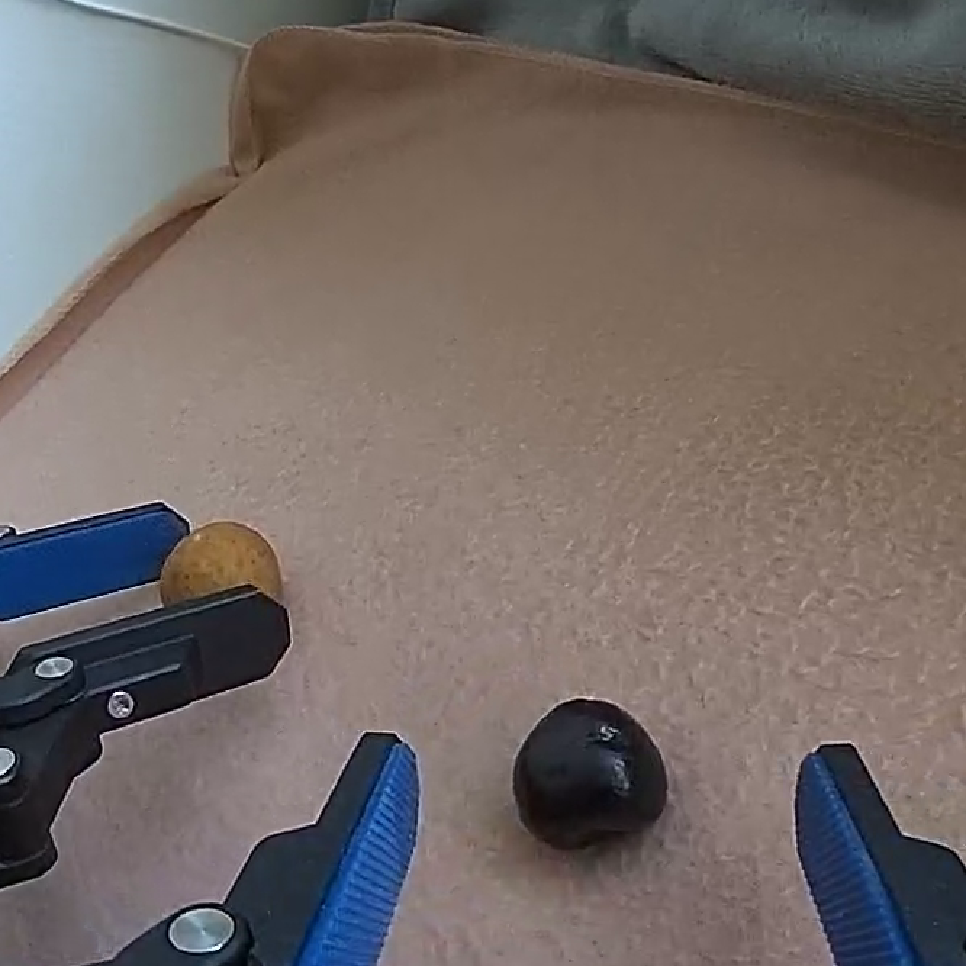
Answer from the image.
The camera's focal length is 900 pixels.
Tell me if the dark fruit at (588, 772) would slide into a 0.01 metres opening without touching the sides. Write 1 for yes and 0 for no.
0
